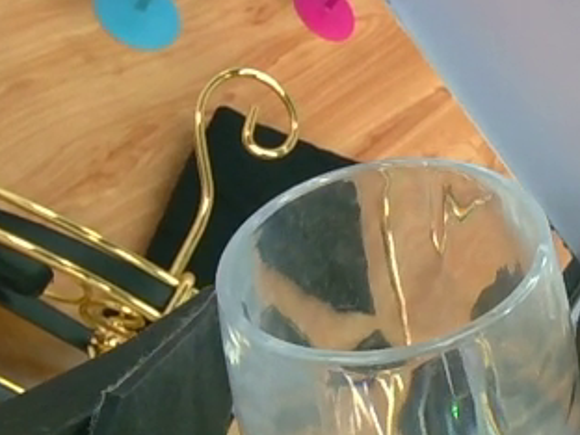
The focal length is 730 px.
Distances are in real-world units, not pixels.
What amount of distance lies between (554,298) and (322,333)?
0.192 ft

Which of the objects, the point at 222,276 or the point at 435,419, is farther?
the point at 222,276

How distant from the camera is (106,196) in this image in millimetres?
588

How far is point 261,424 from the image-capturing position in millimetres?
128

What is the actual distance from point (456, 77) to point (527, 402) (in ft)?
2.633

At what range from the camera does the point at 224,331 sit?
0.129 meters

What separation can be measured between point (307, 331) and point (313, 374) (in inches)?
1.83

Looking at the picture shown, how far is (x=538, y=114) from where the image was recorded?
0.841 meters

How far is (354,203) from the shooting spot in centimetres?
16.4

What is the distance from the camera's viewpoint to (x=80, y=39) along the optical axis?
0.626 meters

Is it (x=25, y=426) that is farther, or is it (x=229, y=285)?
(x=229, y=285)

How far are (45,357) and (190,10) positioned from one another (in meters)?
0.342

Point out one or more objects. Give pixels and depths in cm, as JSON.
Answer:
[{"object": "bowl", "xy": [391, 376], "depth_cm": 11.3}]

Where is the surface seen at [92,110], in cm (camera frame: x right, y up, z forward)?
(-15.4, 8.5, 60.8)

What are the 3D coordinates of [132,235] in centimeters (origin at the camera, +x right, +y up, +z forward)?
(-11.8, -1.4, 58.7)

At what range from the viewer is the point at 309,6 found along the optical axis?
76.5 centimetres

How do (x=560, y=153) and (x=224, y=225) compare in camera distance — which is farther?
(x=560, y=153)

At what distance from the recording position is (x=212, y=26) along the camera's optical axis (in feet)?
2.288
